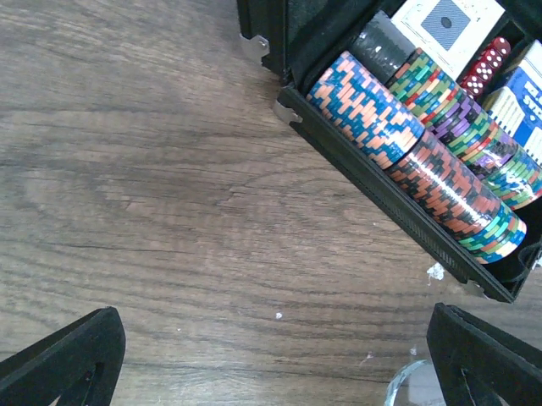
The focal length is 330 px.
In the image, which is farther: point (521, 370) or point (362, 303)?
point (362, 303)

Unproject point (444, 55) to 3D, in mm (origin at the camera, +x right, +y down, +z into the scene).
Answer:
(124, -110, 239)

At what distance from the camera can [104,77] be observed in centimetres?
20.5

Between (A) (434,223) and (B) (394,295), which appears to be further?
(B) (394,295)

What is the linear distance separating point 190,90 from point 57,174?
3.73 inches

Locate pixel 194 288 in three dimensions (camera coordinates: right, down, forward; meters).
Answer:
(-0.048, 0.049, 0.199)

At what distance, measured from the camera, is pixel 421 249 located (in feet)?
0.789

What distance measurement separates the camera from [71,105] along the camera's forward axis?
19.8 cm

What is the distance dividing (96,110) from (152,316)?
12.9 cm

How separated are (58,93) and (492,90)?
0.304 m

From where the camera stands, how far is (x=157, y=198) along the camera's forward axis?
202mm

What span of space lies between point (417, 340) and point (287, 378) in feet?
0.313

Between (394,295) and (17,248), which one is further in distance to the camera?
(394,295)

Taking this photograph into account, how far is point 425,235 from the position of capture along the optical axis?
22.2cm

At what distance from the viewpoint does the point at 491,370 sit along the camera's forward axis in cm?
6.8

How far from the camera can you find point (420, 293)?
0.235 meters

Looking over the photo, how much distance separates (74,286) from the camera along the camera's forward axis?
0.183 meters
